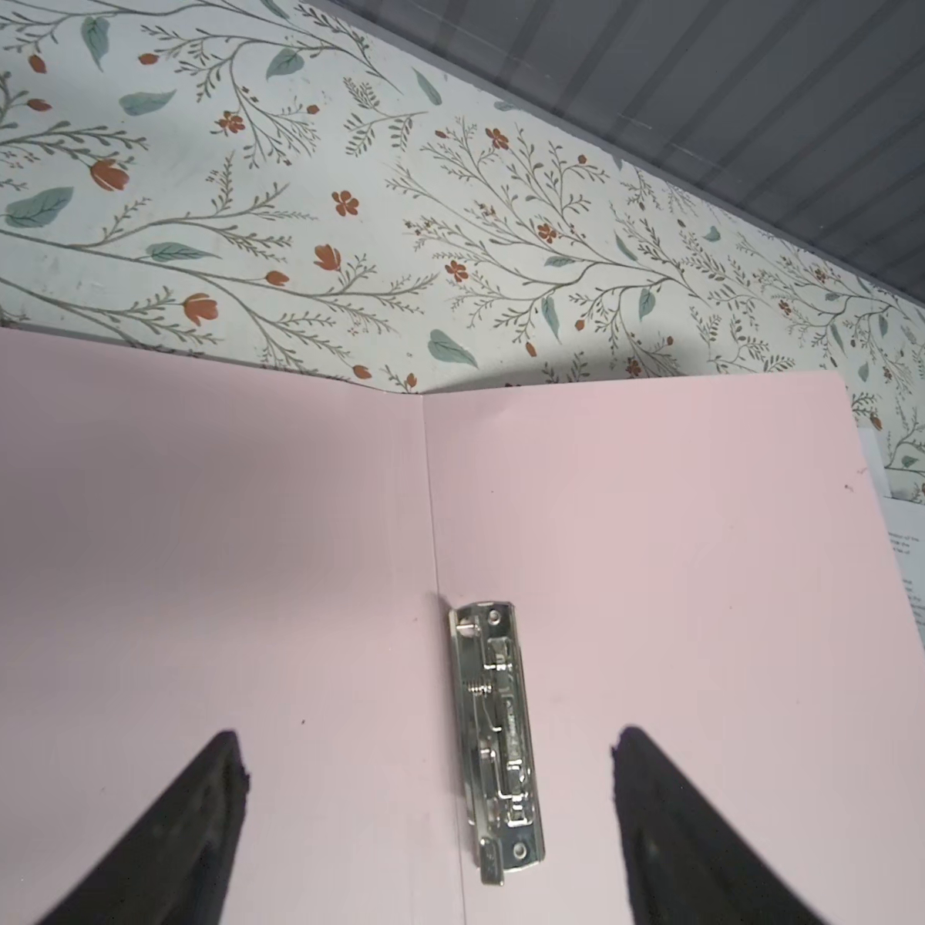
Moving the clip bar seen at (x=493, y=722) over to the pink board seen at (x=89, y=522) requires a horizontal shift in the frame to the left.
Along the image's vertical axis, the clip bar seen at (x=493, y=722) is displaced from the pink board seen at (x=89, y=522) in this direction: down.
